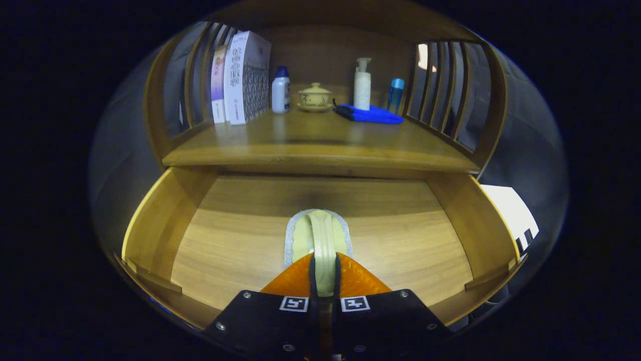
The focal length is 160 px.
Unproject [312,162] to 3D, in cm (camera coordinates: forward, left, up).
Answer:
(17.7, 1.3, 3.1)

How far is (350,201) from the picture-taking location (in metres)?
0.289

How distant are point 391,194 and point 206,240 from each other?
350mm

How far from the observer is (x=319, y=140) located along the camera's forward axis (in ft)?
0.694

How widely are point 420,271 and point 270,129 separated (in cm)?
33.9

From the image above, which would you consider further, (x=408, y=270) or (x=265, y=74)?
(x=265, y=74)

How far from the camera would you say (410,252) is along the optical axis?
20.3 cm

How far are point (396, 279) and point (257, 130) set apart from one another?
0.329 m

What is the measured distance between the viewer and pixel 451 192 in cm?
25.6

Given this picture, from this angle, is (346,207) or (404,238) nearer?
(404,238)

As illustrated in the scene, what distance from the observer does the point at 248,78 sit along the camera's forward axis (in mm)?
218

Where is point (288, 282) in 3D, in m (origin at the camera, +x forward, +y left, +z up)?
(0.089, 0.024, -0.071)

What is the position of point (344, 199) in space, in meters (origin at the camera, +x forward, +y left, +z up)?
(0.291, -0.035, -0.026)

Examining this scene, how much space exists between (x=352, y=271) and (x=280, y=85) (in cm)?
37.5

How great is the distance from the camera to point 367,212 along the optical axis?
269 millimetres

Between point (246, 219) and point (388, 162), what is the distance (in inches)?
9.10

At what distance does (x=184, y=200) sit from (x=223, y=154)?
0.447 ft

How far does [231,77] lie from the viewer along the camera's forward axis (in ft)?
0.621

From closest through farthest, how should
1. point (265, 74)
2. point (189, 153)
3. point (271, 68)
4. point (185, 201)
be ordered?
1. point (189, 153)
2. point (185, 201)
3. point (265, 74)
4. point (271, 68)

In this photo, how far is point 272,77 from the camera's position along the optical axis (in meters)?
0.338

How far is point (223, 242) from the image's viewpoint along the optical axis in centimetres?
20.0

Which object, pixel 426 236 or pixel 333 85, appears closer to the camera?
pixel 426 236

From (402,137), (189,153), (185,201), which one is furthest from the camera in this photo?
(402,137)
